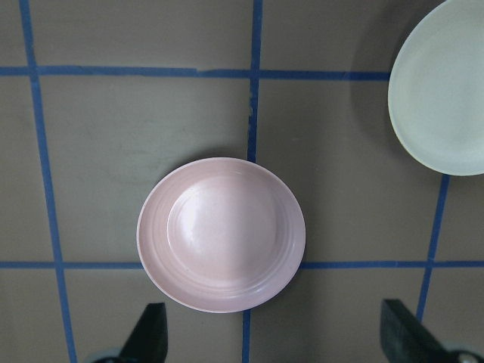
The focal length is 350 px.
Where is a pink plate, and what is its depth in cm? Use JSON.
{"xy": [221, 236], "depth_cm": 44.8}
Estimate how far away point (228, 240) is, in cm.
45.0
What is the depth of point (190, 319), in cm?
48.7
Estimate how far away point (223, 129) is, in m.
0.41
